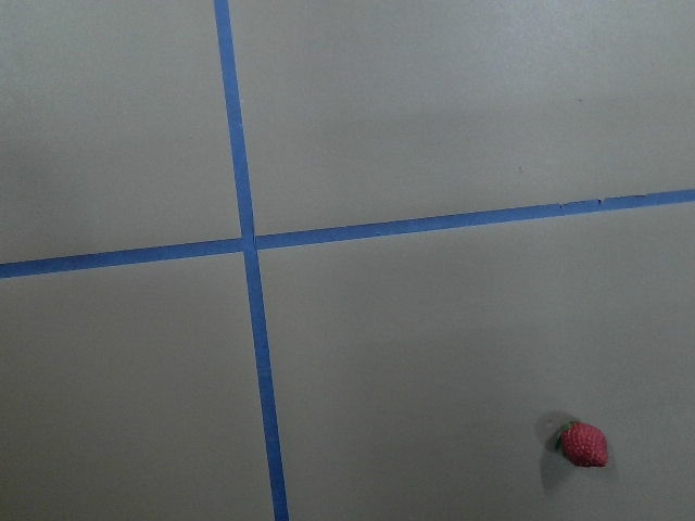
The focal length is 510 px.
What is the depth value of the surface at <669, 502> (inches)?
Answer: about 15.4 in
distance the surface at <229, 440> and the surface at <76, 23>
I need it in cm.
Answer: about 31.2 cm
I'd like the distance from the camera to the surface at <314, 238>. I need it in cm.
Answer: about 36.6 cm
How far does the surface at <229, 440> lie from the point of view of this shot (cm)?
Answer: about 35.9 cm
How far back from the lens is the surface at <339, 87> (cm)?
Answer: about 36.8 cm
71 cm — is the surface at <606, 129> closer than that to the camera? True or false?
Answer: true
